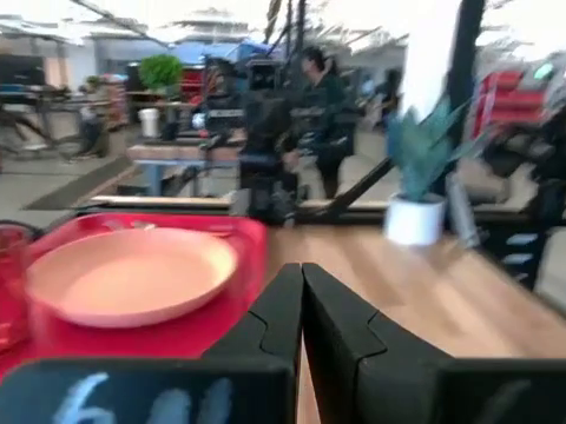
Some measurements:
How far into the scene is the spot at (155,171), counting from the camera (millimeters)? roughly 1724 mm
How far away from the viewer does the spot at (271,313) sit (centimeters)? roughly 7.3 cm
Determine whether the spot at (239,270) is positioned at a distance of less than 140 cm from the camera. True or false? true
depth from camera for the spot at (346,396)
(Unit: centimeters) roughly 6.6 cm
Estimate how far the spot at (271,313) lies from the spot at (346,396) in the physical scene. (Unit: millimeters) roughly 19 mm
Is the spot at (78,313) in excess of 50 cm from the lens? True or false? false
